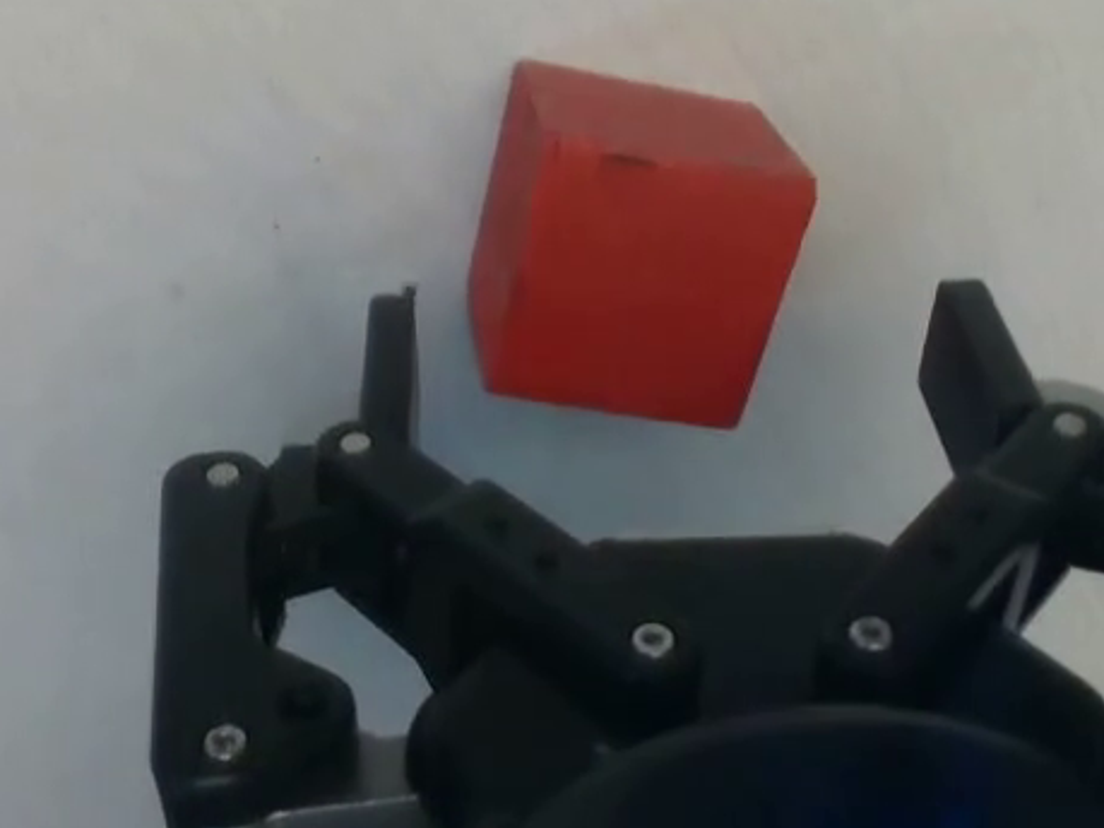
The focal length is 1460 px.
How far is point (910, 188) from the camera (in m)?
0.309
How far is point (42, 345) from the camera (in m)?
0.306
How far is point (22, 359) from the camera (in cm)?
30.7
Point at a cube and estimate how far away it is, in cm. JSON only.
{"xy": [640, 241], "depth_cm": 25.1}
